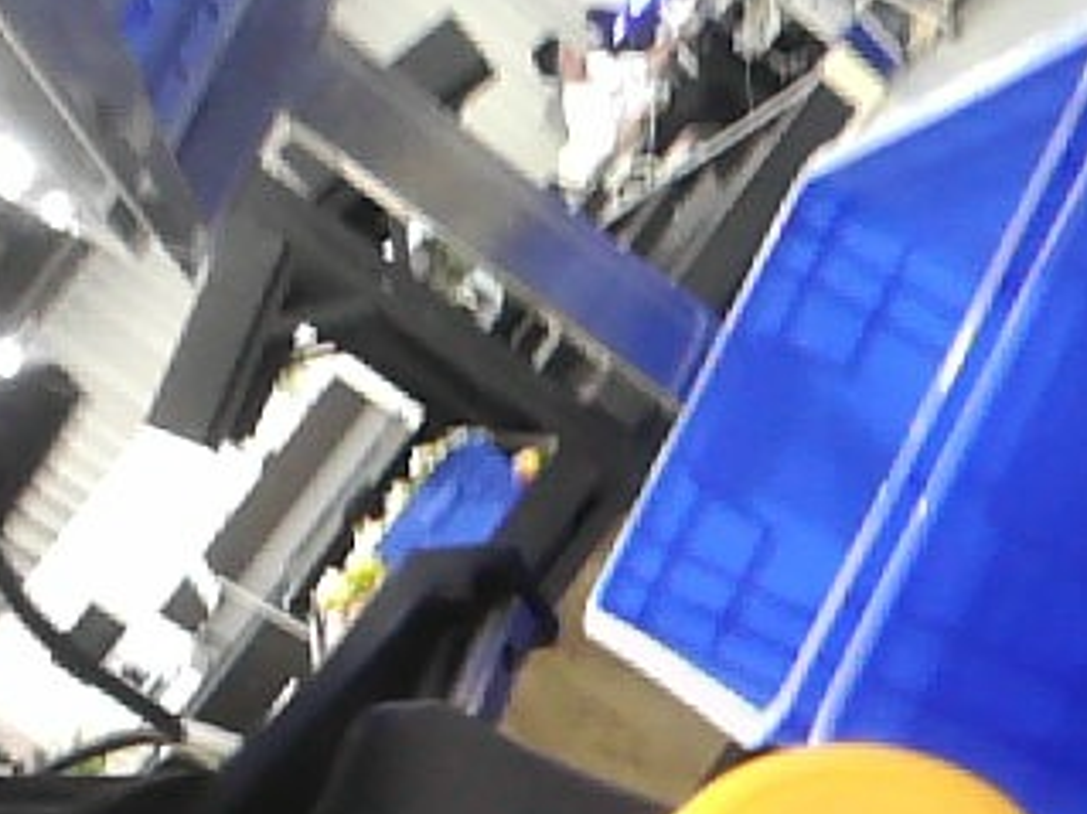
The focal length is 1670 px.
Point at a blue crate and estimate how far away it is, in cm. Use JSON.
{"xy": [850, 345], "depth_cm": 104.1}
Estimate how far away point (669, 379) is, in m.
1.059
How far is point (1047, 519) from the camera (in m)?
0.591
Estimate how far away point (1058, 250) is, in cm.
58.4
